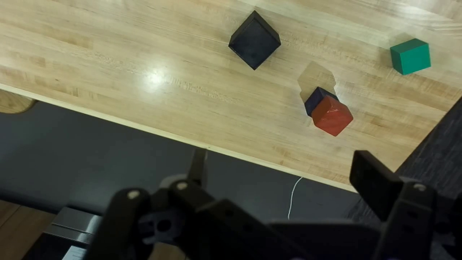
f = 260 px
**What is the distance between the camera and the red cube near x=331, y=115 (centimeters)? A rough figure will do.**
Looks like 48 centimeters.

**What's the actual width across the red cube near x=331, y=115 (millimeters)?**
Looks like 65 millimeters.

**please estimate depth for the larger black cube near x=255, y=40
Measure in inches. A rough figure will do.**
It's 18 inches away.

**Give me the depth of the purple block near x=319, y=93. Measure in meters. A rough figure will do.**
0.54 meters.

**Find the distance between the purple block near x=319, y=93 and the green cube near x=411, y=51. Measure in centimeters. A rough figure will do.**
Straight line: 17 centimeters.

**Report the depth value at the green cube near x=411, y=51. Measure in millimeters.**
Estimated at 463 millimeters.

